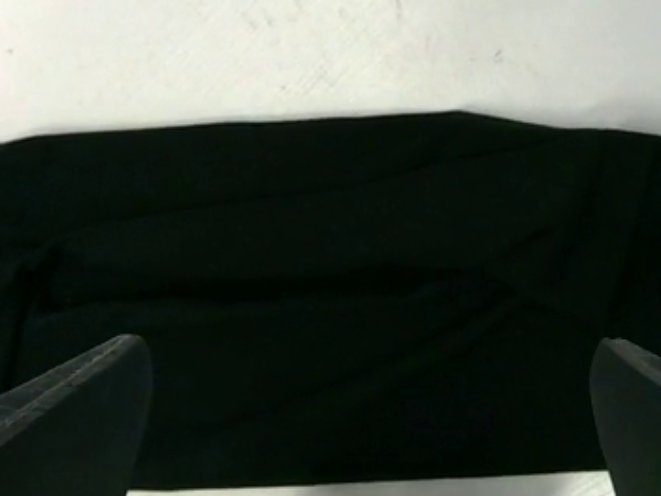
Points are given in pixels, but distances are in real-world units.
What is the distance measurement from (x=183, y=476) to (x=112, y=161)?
0.696 ft

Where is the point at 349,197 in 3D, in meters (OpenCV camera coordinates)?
(0.011, -0.029, 0.421)

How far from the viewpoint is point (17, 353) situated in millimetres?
545

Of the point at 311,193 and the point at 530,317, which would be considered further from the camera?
the point at 311,193

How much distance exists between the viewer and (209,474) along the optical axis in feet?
1.567

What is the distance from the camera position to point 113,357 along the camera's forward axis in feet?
0.440

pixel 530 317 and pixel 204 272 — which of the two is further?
pixel 204 272

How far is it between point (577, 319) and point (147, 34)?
0.324 meters

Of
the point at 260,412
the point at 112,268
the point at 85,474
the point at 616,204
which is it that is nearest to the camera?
the point at 85,474

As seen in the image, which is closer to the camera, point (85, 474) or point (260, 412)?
point (85, 474)

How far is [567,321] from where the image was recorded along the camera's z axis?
371 millimetres

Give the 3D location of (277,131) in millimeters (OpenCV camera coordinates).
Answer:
(-31, -70, 445)

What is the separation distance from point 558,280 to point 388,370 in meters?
0.108

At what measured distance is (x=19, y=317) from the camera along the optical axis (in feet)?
1.777

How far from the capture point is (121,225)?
49.2cm

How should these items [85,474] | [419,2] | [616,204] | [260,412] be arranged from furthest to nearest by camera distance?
[260,412] > [419,2] > [616,204] > [85,474]

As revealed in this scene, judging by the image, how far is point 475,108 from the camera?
392mm

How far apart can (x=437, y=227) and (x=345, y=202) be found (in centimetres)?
5.9

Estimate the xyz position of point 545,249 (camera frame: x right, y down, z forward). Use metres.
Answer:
(0.108, 0.001, 0.367)

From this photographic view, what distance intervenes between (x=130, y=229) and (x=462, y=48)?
0.240 metres

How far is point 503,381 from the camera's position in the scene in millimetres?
389

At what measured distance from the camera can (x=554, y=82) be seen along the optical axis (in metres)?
0.372

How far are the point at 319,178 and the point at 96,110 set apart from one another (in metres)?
0.180
